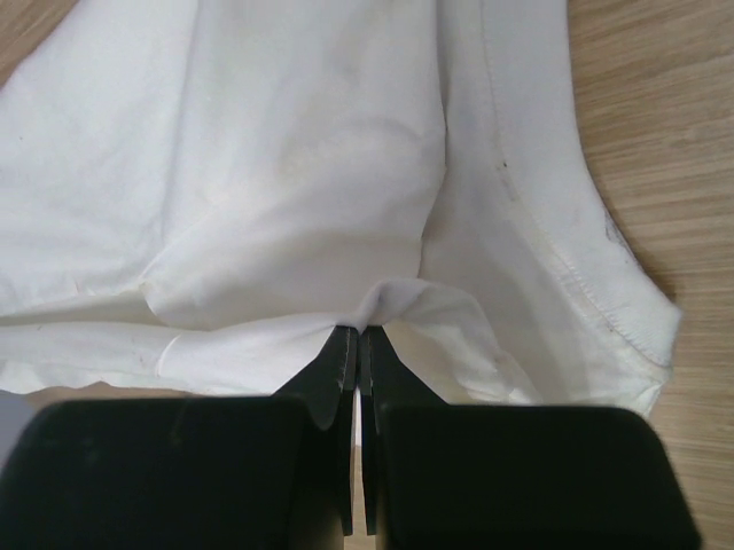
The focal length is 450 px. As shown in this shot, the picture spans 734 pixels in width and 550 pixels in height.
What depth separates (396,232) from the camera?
180 millimetres

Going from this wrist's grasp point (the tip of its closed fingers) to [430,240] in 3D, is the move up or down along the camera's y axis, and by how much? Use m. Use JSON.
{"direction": "up", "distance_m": 0.032}

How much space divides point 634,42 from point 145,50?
0.172 meters

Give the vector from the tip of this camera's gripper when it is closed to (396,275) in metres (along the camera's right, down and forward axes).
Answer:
(0.015, -0.018, 0.044)

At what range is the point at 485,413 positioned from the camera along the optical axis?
0.034 metres

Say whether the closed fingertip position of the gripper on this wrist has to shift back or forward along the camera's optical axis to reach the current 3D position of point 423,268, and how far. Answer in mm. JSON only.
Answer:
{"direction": "forward", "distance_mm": 39}

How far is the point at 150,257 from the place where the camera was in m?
0.260

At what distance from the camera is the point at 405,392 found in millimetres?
85

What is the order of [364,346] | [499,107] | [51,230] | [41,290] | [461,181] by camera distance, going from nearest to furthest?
[364,346] → [499,107] → [461,181] → [51,230] → [41,290]

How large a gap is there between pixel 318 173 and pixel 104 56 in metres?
0.106

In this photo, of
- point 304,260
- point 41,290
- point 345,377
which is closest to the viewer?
point 345,377

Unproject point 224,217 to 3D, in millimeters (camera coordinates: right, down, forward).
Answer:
(-68, -27, 212)

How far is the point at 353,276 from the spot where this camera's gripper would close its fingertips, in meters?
0.057

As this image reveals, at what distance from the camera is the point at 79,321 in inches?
14.38

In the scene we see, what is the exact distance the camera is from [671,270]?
14.7 centimetres

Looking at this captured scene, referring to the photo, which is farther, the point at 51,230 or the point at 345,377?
the point at 51,230

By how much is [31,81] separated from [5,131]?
2.12 inches

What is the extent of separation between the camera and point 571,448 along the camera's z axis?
0.107ft

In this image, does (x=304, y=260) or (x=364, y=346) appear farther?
(x=304, y=260)

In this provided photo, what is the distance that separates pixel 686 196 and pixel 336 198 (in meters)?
0.118

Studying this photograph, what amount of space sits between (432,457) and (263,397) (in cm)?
1.4

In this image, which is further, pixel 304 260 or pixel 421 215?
pixel 304 260

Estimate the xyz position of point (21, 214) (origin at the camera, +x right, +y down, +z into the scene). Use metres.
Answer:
(-0.234, -0.040, 0.299)

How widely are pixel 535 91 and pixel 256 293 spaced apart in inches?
6.58

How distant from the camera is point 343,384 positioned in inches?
3.52

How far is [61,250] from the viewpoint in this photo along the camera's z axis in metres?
0.304

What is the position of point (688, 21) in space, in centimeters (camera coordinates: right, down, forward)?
(7.8, -6.2, 10.8)
